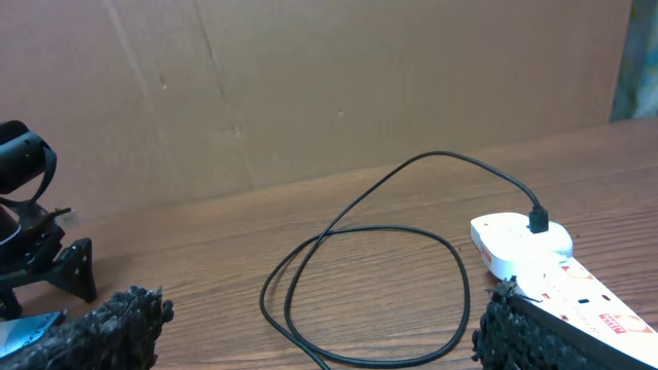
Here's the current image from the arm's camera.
does the white adapter at x=515, y=248 fall within 30 cm of gripper tips
yep
